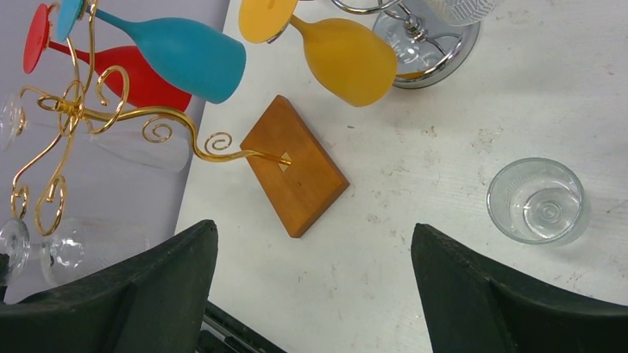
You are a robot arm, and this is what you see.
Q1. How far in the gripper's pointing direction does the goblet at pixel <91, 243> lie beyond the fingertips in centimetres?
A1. 9.7 centimeters.

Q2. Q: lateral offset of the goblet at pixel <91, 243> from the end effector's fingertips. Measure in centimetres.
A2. Left by 21.1 centimeters.

